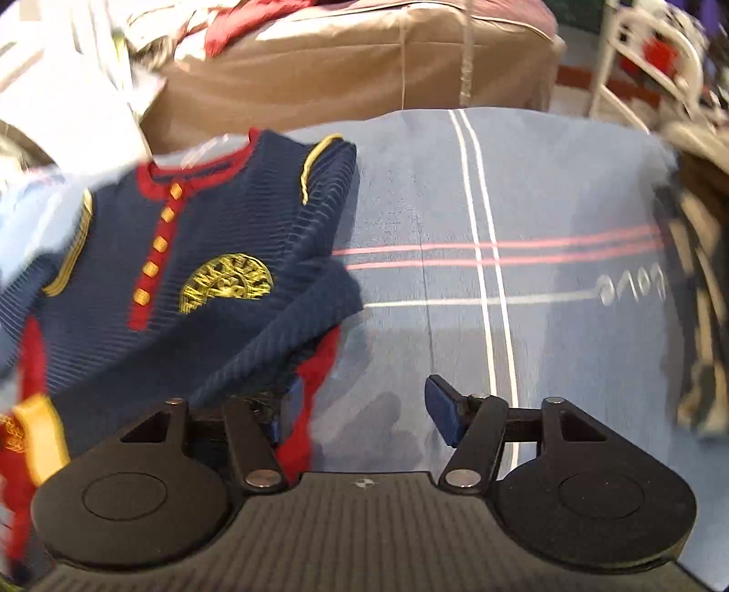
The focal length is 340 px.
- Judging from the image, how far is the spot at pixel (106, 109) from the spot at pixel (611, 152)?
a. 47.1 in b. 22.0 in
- a.
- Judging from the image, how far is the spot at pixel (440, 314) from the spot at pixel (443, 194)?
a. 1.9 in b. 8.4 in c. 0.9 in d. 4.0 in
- d.
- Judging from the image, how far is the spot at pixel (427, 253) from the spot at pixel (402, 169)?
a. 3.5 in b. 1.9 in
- a.
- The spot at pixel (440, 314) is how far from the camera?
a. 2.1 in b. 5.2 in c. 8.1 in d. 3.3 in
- c.
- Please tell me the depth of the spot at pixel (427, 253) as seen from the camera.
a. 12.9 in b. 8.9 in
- b.
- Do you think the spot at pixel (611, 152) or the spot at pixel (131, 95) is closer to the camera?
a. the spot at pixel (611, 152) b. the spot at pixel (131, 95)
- a.
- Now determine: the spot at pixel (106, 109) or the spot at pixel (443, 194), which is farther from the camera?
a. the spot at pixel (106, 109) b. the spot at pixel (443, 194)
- a.
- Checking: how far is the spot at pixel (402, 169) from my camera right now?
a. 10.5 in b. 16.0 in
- a.
